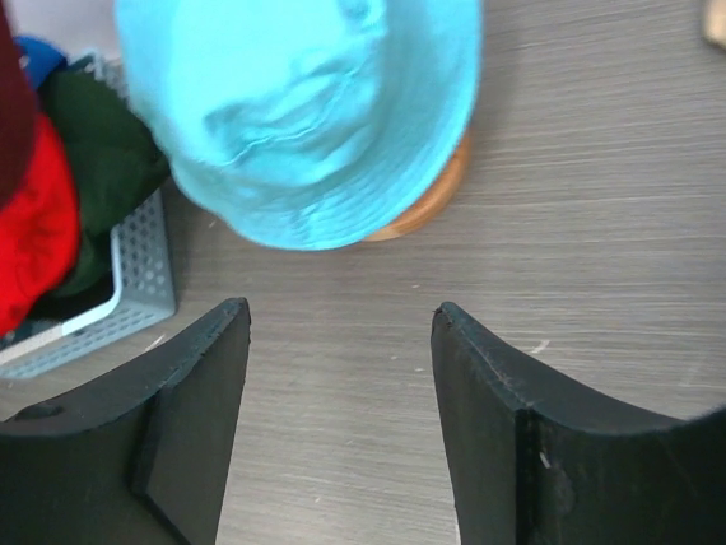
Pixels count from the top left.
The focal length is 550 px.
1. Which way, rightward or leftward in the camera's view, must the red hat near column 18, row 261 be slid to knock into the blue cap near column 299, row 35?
rightward
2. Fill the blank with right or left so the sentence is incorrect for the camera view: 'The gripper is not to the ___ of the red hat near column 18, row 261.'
right
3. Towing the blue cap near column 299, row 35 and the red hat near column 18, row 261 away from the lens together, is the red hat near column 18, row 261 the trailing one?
no
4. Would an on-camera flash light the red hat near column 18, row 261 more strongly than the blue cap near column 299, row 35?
no
